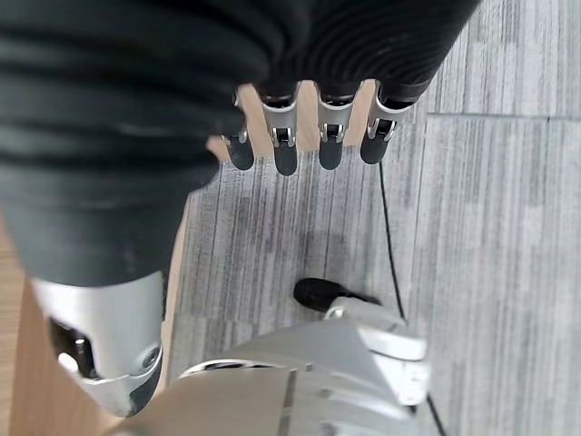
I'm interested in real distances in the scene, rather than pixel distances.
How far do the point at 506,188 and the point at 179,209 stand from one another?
698 mm

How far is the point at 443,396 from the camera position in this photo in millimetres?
550

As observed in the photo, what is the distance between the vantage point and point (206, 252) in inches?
26.87

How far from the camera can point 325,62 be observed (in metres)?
0.075

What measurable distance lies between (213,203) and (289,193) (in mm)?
187

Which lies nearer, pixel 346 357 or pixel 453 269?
pixel 346 357

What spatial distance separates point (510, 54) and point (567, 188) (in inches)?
11.87

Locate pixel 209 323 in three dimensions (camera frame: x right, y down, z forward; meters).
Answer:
(-0.159, 0.213, 0.662)

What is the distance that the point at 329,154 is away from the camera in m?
0.194

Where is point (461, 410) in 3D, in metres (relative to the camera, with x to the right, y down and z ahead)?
(0.350, 0.339, 0.542)

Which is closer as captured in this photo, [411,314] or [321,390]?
[321,390]

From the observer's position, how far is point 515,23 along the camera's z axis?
0.596 m

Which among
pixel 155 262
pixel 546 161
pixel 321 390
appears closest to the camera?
pixel 155 262

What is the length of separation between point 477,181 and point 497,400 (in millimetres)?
421

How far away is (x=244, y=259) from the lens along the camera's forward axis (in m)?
0.660

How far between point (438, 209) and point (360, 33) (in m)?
0.607

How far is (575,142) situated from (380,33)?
0.753 metres

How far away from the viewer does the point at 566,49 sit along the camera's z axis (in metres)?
0.571

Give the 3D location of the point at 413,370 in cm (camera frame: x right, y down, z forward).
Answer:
(13.3, 13.5, 28.0)

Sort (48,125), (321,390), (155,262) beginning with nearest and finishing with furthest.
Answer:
(48,125)
(155,262)
(321,390)

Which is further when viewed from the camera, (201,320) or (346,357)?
(201,320)

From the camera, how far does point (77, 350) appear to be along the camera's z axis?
2.56 inches

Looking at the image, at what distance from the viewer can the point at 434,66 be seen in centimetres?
8.6
